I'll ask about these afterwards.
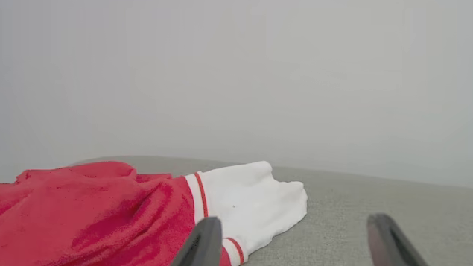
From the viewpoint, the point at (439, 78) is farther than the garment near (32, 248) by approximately 31 cm.
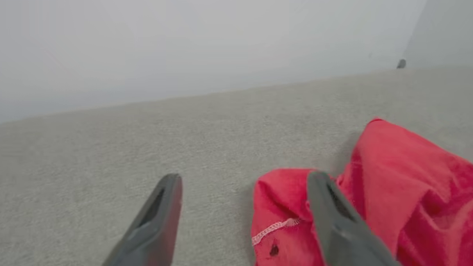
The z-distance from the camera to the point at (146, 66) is 52 cm.
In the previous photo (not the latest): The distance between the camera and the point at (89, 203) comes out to 26 cm.
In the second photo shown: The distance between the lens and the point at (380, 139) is 29 cm.
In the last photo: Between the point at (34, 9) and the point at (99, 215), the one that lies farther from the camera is the point at (34, 9).
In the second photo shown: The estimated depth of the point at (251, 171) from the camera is 30 cm.
